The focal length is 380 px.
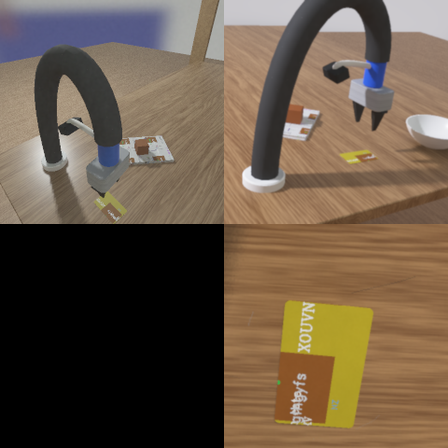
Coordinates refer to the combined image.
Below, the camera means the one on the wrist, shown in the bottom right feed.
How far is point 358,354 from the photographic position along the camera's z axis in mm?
245

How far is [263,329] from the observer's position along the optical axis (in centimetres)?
23.4

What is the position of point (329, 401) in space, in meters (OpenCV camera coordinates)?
(-0.005, 0.043, 0.256)

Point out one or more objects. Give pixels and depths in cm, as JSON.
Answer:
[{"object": "card", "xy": [321, 363], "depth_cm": 24.5}]

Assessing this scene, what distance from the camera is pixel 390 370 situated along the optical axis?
0.827 ft

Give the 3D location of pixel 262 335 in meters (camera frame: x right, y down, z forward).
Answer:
(-0.045, 0.000, 0.235)

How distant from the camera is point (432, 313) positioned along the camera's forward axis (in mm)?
240

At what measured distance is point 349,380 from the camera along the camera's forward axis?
25.1 cm

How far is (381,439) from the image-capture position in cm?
27.1

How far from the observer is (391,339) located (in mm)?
244

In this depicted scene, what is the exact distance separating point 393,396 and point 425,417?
2.9 cm

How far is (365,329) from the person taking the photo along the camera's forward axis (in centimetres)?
23.9
